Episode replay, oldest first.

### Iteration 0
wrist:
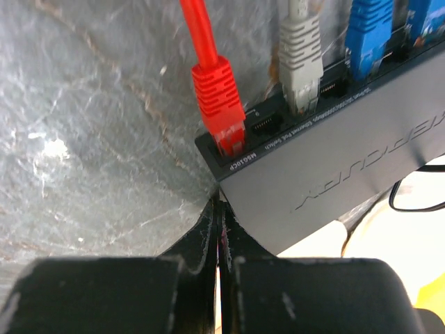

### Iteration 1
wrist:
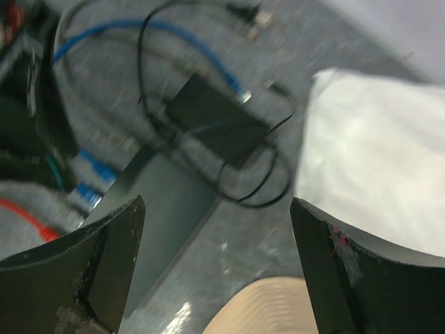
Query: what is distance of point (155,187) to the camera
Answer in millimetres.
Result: 297
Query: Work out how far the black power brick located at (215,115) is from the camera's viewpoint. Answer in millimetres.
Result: 298
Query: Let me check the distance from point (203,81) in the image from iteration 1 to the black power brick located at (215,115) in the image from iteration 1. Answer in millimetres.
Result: 44
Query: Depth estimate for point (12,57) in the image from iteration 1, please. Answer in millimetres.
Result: 150
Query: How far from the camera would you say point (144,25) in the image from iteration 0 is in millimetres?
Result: 78
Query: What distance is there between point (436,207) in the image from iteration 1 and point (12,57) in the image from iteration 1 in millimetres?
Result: 401
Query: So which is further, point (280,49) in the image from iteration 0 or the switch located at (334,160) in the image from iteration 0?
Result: switch located at (334,160) in the image from iteration 0
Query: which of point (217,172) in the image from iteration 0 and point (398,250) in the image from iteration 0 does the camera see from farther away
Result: point (398,250) in the image from iteration 0
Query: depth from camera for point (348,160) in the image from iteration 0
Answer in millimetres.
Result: 128
